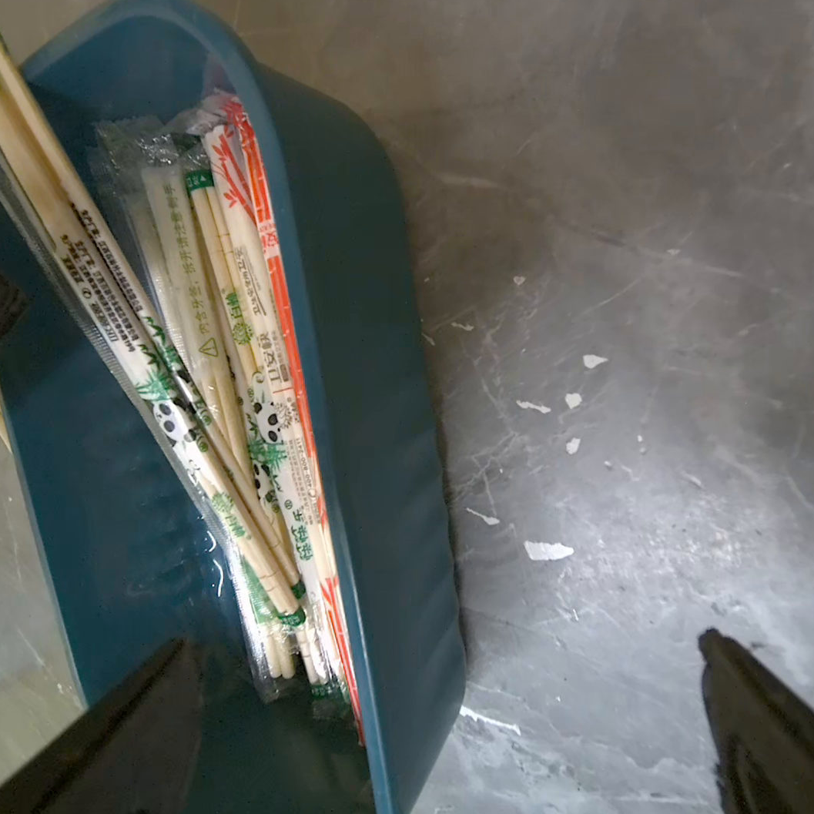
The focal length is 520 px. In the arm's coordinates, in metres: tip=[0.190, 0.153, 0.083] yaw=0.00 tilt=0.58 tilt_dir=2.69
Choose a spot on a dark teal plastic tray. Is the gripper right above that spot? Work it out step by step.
Dark teal plastic tray: at (112, 483)
Spot straight below the gripper: (562, 491)
Offset right in the image ≈ -0.172 m
Offset up in the image ≈ -0.021 m
Image right, in the arm's axes = (cos(yaw), sin(yaw)) = (cos(0.00), sin(0.00)) = (1.000, 0.000)
Image up, in the arm's axes = (-sin(yaw), cos(yaw)) = (0.000, 1.000)
Move = offset right · image right + offset up · image up = -0.172 · (1.000, 0.000) + (-0.021) · (0.000, 1.000) = (-0.172, -0.021) m
Target = tip + move = (0.190, 0.153) + (-0.172, -0.021) = (0.018, 0.132) m
Distance to move = √((-0.172)² + (-0.021)²) = 0.173 m
Lined up (within 0.02 m)? 0.173 ≥ 0.02, so no
